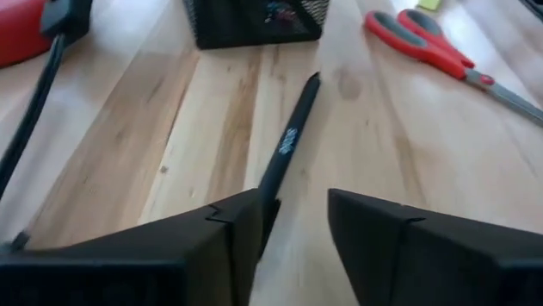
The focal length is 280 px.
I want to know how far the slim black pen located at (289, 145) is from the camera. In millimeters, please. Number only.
161
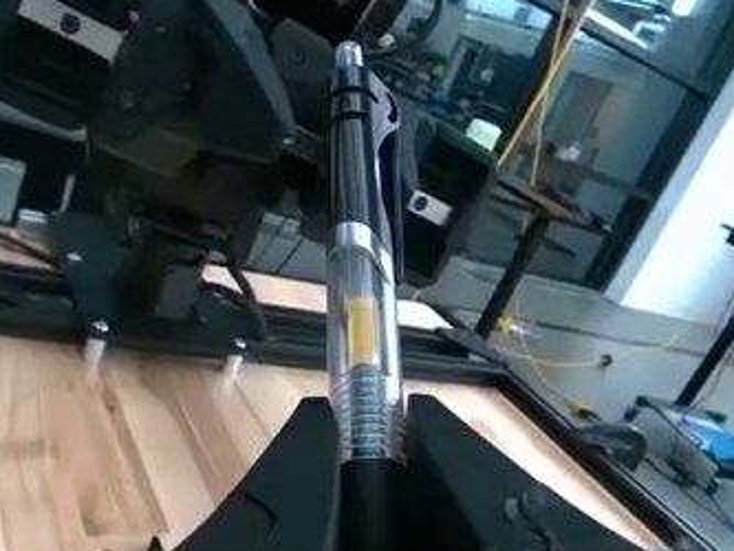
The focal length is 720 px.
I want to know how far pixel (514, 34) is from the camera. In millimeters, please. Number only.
4166
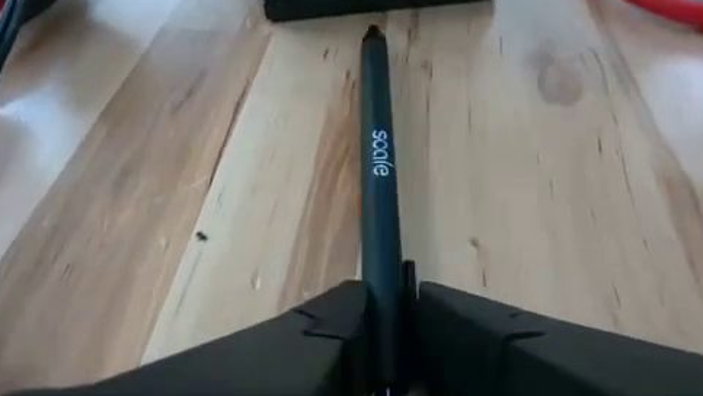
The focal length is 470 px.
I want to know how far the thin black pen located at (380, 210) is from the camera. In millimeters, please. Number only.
120
